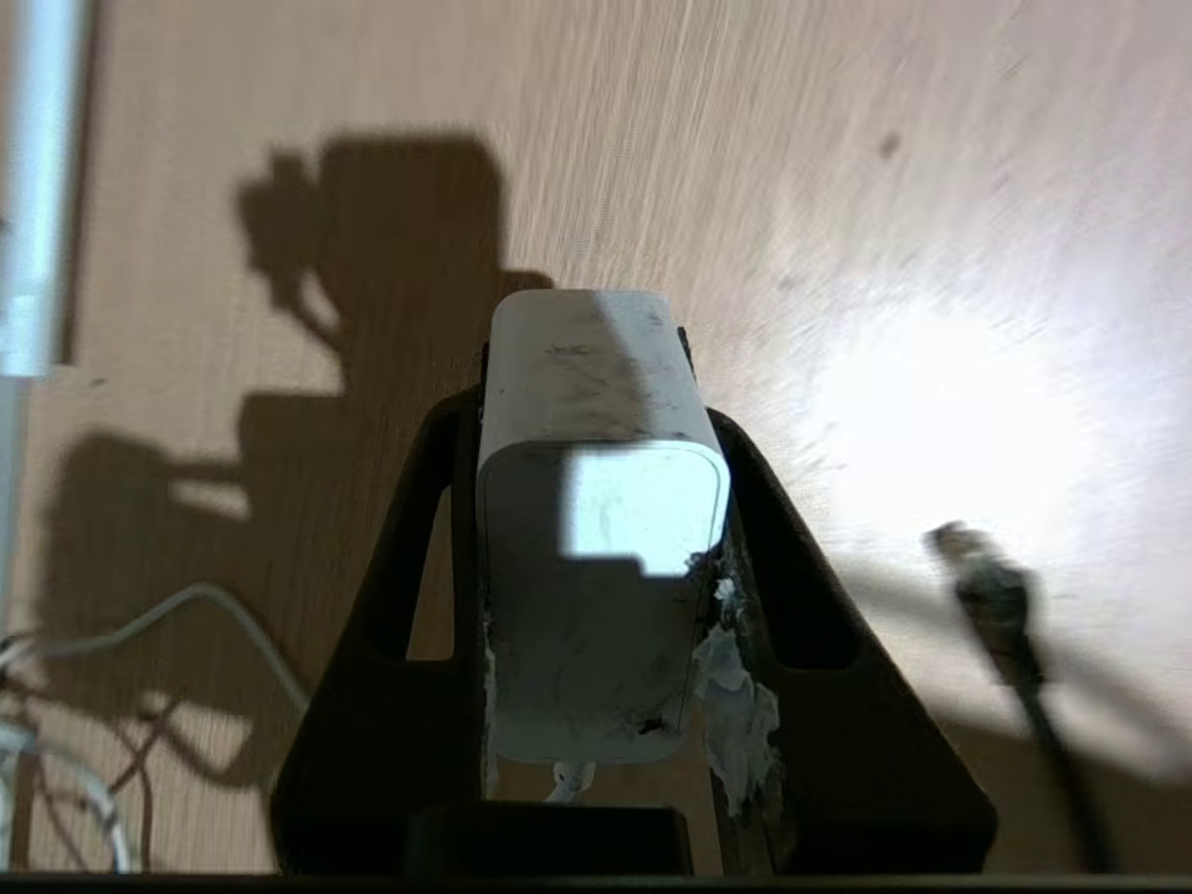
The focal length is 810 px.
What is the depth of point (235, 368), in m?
0.228
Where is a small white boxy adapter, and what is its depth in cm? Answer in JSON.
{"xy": [602, 467], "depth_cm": 9.2}
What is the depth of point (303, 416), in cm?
22.6
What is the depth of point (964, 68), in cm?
18.7
